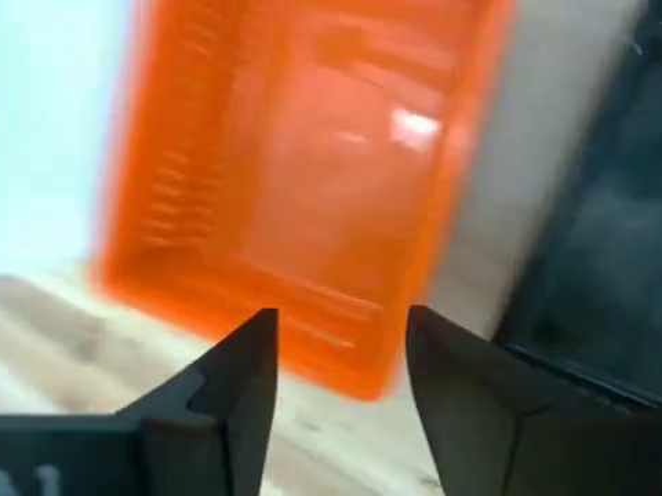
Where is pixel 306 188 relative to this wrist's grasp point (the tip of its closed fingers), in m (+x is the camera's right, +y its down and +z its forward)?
(-0.016, -0.051, 0.128)

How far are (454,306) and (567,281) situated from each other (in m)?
0.054

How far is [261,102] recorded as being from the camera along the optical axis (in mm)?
240

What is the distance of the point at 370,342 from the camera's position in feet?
0.692

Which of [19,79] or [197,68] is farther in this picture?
[19,79]

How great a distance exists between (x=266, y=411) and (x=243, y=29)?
0.215 metres

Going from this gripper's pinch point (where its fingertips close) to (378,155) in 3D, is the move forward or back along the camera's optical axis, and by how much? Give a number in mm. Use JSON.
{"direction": "forward", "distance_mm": 120}

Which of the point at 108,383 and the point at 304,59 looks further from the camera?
the point at 108,383

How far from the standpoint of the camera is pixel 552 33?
0.218m

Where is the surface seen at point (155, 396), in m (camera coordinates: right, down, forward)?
(-0.025, 0.021, 0.061)

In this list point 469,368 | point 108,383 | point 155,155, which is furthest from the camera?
point 108,383

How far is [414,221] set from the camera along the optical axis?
228mm

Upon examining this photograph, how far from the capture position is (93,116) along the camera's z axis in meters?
0.290

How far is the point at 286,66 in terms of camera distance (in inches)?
9.27

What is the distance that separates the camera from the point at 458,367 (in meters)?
0.077

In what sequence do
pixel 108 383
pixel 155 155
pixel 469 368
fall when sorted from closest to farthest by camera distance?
pixel 469 368, pixel 155 155, pixel 108 383

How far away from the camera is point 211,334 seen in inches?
7.87

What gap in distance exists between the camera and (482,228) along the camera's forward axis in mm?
231

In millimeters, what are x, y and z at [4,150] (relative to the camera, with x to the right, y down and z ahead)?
(-243, -73, 313)

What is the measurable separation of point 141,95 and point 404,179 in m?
0.130

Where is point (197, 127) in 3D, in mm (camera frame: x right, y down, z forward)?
(-69, -62, 224)

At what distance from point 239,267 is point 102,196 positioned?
0.402ft

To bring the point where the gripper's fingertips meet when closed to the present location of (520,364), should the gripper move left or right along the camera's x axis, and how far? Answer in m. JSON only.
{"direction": "right", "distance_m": 0.029}

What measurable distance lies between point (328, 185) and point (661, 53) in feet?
0.524

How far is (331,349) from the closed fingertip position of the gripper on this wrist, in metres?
0.097

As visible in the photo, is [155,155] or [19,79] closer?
[155,155]

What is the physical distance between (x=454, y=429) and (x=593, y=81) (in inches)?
7.88
